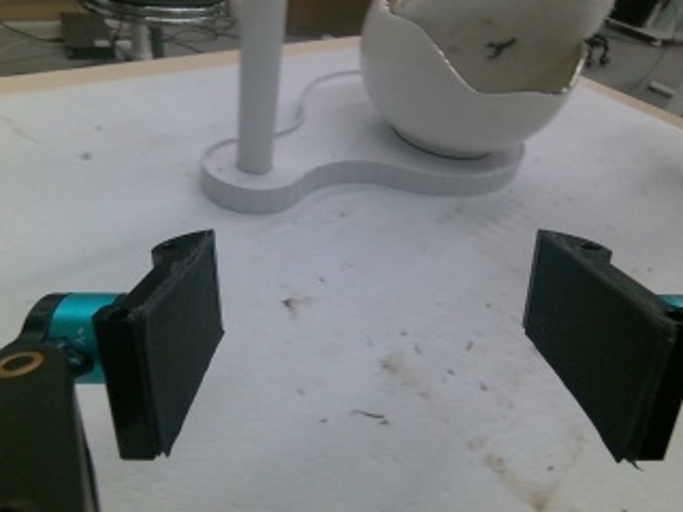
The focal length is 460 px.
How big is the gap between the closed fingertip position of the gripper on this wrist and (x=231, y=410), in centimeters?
8.2

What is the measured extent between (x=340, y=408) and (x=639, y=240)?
9.46 inches

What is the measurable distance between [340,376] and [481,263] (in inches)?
4.40

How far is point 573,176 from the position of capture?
352 mm

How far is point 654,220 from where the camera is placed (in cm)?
32.3

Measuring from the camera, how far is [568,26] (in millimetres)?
264

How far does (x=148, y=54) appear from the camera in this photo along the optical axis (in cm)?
179.5

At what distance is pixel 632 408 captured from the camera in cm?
7.5

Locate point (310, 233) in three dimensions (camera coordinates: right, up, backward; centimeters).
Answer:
(-1.6, 1.2, -24.3)

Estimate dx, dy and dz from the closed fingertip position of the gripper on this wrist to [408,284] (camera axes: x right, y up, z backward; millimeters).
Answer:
(25, -7, -114)

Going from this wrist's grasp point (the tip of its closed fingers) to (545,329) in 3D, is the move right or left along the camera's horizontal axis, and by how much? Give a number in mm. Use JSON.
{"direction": "right", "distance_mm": 37}

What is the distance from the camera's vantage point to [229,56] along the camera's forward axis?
413 mm

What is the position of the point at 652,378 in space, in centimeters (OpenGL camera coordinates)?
(4.8, -1.9, -7.2)

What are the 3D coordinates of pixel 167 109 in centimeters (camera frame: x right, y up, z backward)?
(-12.1, 10.1, -31.8)

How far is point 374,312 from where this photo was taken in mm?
210

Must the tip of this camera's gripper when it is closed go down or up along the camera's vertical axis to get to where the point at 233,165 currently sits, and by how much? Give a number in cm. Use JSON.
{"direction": "up", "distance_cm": 5.8}

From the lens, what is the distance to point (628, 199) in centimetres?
33.9

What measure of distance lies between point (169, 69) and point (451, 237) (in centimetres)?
26.7

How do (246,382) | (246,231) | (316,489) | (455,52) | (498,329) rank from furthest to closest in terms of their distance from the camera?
(455,52), (246,231), (498,329), (246,382), (316,489)

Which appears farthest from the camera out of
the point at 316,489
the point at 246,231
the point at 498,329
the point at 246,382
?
the point at 246,231

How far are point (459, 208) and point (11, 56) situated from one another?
2095mm

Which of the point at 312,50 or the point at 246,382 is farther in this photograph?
the point at 312,50

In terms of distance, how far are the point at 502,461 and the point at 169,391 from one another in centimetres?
13.4

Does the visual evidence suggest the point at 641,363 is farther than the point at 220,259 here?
No

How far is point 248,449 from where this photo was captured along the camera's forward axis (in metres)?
0.153

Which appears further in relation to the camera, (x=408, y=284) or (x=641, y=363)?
(x=408, y=284)

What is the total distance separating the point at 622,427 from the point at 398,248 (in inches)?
6.85
